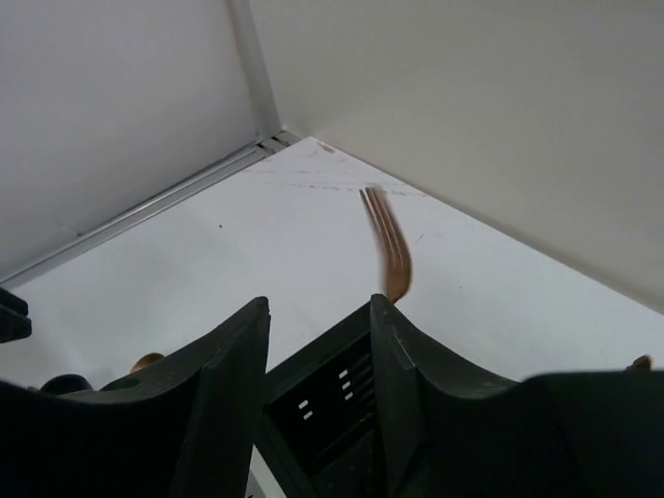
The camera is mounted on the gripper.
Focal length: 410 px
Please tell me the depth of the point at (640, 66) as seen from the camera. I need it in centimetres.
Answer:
Around 26.7 cm.
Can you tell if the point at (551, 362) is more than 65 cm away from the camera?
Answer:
No.
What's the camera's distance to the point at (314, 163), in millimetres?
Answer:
Around 593 mm.
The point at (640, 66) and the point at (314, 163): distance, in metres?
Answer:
Around 0.399 m.
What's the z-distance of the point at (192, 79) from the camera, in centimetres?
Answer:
Around 63.9 cm.
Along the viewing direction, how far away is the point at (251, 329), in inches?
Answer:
Around 4.3 in.
